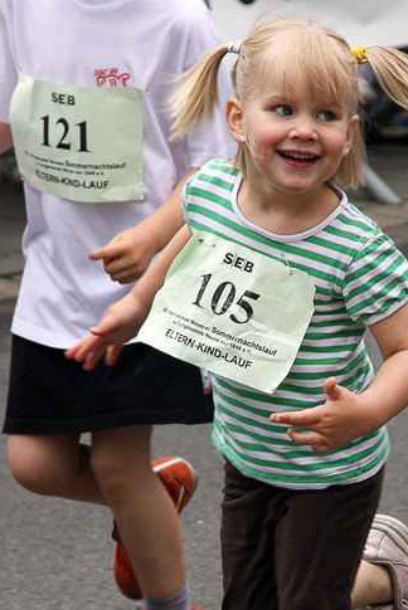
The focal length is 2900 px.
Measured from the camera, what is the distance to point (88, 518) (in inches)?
301

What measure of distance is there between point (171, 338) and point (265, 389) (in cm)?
26

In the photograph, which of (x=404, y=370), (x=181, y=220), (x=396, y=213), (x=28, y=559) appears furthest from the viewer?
(x=396, y=213)

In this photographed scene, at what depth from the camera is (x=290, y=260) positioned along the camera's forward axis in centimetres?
452

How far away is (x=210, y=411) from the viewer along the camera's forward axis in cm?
569

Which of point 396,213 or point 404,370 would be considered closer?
point 404,370

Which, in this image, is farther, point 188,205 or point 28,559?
point 28,559

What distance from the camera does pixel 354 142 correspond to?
4733 millimetres

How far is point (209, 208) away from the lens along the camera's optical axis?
15.6 ft

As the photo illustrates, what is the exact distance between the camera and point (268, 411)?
4.62m

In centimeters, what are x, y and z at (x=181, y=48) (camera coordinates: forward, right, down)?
(549, -4, -49)

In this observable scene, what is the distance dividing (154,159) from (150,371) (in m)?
0.41

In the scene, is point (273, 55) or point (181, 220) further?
point (181, 220)

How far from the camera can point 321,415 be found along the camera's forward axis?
4.08m

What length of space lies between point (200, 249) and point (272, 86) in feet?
1.27

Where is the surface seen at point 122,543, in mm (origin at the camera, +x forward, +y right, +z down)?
(5875, -165, 485)

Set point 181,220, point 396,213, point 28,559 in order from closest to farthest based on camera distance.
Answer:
point 181,220, point 28,559, point 396,213

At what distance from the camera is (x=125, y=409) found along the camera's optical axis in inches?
219

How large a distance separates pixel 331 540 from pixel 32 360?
1.26 m

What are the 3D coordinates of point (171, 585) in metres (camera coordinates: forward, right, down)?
(5.88, -0.07, 0.57)

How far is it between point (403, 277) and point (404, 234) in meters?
9.59

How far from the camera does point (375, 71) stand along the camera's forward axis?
4628mm

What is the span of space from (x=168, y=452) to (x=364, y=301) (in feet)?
14.2
